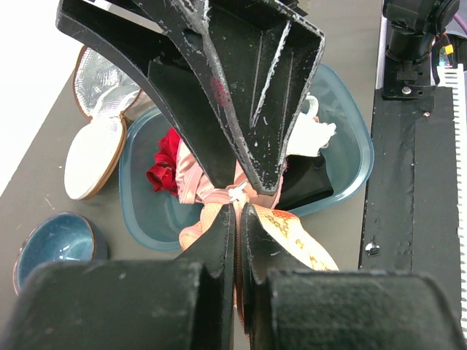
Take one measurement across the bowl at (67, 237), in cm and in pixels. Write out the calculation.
True size ≈ 14.0 cm
Edge pixels: (15, 263), (97, 230)
Size in pixels = √((97 − 15)² + (263 − 230)²) = 88 px
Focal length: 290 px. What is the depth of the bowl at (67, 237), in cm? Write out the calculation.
Distance from the camera = focal length × true size / size in pixels = 290 × 14.0 / 88 = 46.1 cm
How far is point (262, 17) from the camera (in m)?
0.116
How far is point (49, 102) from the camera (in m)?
0.691
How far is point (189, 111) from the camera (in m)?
0.153
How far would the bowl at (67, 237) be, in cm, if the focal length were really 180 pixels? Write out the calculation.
Distance from the camera = focal length × true size / size in pixels = 180 × 14.0 / 88 = 28.6 cm
